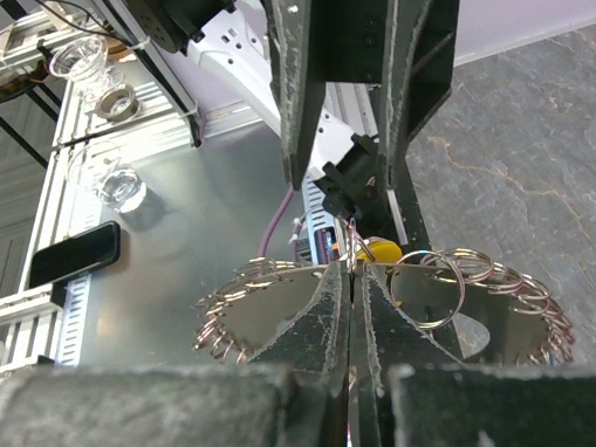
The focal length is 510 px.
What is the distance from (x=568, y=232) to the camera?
573 millimetres

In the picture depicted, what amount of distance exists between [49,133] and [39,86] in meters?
0.80

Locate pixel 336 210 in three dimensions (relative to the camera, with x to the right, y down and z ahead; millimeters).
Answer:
(46, -16, 579)

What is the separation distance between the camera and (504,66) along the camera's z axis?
0.74m

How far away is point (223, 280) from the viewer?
0.71 metres

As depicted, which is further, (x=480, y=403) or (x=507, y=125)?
(x=507, y=125)

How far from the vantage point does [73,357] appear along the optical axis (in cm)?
72.3

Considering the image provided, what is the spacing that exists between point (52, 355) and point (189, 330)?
0.20 meters

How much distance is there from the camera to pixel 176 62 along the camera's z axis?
0.81 m

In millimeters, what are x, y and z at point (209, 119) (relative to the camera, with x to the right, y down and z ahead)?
(-150, -179, 891)

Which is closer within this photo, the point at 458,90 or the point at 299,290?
the point at 299,290

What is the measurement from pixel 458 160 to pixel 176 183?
0.45 metres

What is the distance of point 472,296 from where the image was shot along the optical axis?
0.15 m

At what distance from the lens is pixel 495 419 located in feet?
0.10

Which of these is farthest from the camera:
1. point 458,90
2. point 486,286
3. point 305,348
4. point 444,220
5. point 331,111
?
point 458,90

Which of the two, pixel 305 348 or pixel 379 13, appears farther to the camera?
pixel 379 13

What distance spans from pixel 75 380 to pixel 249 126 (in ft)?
2.74

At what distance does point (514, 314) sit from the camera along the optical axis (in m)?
0.15

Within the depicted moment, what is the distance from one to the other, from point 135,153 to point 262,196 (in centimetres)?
28.3

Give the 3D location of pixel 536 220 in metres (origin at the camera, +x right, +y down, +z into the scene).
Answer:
(0.297, -0.004, 0.595)

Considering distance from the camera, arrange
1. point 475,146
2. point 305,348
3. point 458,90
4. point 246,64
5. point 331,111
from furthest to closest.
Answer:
point 458,90
point 475,146
point 331,111
point 246,64
point 305,348

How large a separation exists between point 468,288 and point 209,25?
44.7 cm

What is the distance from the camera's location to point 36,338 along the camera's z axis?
0.76 m
